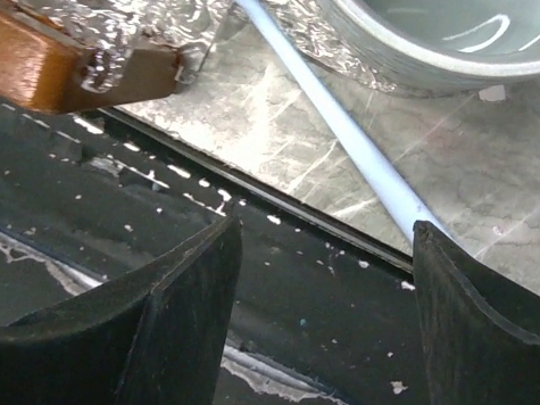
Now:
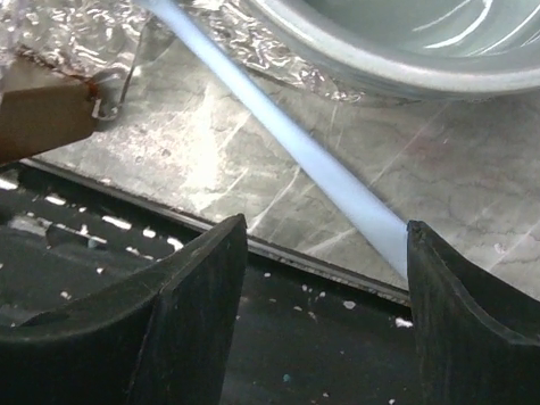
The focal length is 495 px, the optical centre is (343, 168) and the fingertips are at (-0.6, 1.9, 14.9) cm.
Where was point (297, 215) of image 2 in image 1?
[329, 182]
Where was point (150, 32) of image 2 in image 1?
[228, 17]
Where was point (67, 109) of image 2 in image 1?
[157, 71]
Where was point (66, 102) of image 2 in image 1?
[158, 65]
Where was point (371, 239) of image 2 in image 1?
[389, 209]
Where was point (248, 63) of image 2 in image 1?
[304, 50]
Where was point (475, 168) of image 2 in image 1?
[483, 159]
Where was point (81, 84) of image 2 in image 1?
[170, 52]
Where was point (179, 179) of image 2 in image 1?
[235, 140]
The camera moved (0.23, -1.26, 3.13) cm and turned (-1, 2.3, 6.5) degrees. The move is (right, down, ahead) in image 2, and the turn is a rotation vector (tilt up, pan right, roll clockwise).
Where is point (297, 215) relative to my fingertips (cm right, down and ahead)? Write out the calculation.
Match in image 1: (329, 182)
Lens distortion: small
Without the rotation = (329, 182) rotated by (1, -2.3, -6.5) degrees = (310, 176)
Shift in y = 176 - 215 = -39 px
Pixels from centre = 176 - 168 = 8 px
Depth = (focal length · move down - pixels from centre · move ahead) / shift = (495 · (-1.26) - 8 · 3.13) / (-39) = (-623.7 - 25.04) / (-39) = -648.74 / (-39) = 16.6 cm
Right of the camera = (x - centre x) · depth / focal length = (297 - 343) · 16.6 / 495 = -1.5 cm
Down from the camera = (y - centre y) · depth / focal length = (215 - 168) · 16.6 / 495 = 1.6 cm
From the fingertips = (right, down, depth) - fingertips = (-1.5, 1.6, 16.6) - (-0.6, 1.9, 14.9) = (-0.9, -0.3, 1.7) cm
Between the fingers? maybe
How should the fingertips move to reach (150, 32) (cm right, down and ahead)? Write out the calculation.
Match in image 1: (228, 17)
Lens distortion: small
Without the rotation = (228, 17) rotated by (1, -2.3, -6.5) degrees = (189, 21)
Shift in x = 189 - 150 = 39 px
Pixels from centre = 189 - 343 = -154 px
Depth = (focal length · move right - pixels from centre · move ahead) / shift = (495 · 0.23 - (-154) · 3.13) / 39 = (113.85 - (-482.02)) / 39 = 595.87 / 39 = 15.3 cm
Right of the camera = (x - centre x) · depth / focal length = (150 - 343) · 15.3 / 495 = -6.0 cm
Down from the camera = (y - centre y) · depth / focal length = (32 - 168) · 15.3 / 495 = -4.2 cm
From the fingertips = (right, down, depth) - fingertips = (-6.0, -4.2, 15.3) - (-0.6, 1.9, 14.9) = (-5.4, -6.1, 0.4) cm
Between the fingers? no
